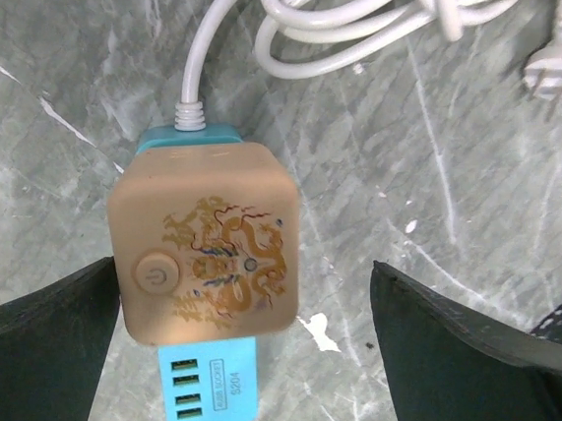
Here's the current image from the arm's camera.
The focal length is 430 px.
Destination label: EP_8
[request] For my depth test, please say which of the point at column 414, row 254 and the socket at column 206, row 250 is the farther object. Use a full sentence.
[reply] Between the point at column 414, row 254 and the socket at column 206, row 250, the one lying at greater depth is the point at column 414, row 254.
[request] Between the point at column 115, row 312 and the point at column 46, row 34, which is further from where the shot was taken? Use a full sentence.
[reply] Of the point at column 46, row 34 and the point at column 115, row 312, the one sitting further away is the point at column 46, row 34.
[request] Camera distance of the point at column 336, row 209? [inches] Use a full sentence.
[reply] In this image, the depth of the point at column 336, row 209 is roughly 9.2 in.
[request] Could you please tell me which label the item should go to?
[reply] It should go to EP_8.
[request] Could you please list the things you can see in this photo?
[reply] There is a peach block with a dragon design, a teal strip with USB ports, a white cable, a plug and two dark gripper fingers on a grey marbled surface.
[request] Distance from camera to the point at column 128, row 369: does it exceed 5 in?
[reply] Yes.
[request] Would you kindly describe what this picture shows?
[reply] A gripper is positioned around a rounded peach block decorated with a dragon, which sits over a teal strip with a white cable on a grey marbled surface.
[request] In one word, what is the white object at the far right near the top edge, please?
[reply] Plug
